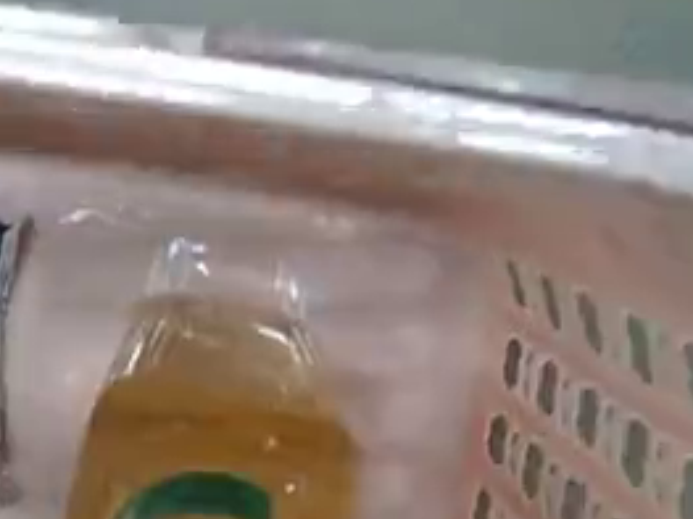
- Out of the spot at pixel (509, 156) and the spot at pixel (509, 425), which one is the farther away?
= spot at pixel (509, 425)
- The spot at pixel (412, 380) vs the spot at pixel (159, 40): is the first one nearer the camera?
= no
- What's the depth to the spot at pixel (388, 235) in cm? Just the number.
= 29.7
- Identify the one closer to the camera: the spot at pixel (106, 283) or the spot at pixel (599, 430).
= spot at pixel (599, 430)
